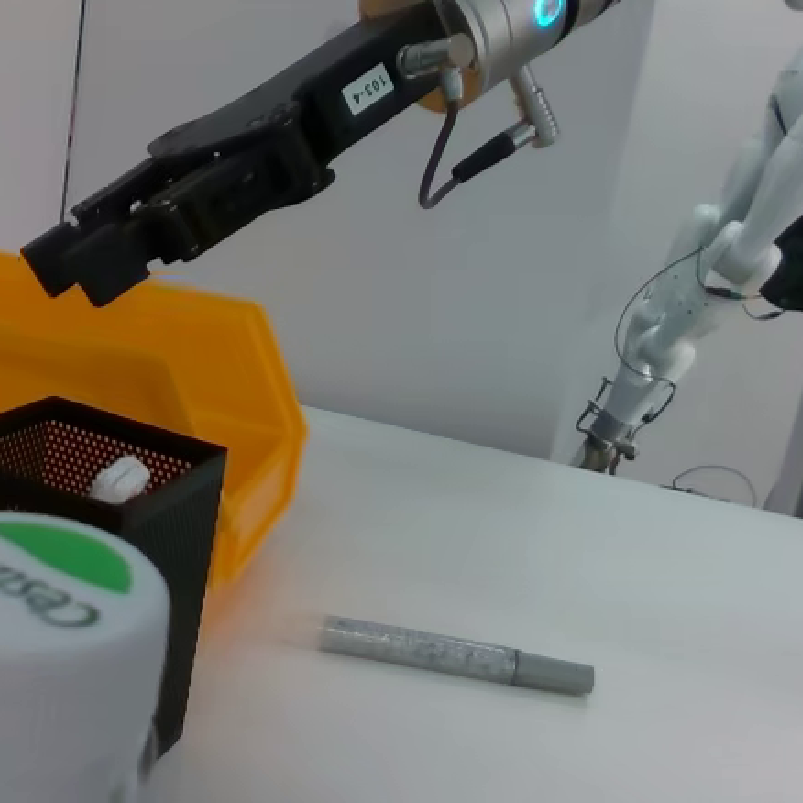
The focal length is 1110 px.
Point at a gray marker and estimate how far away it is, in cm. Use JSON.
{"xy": [358, 638], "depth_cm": 46.5}
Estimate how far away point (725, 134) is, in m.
2.022
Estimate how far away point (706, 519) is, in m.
0.701
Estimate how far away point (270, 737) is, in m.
0.403
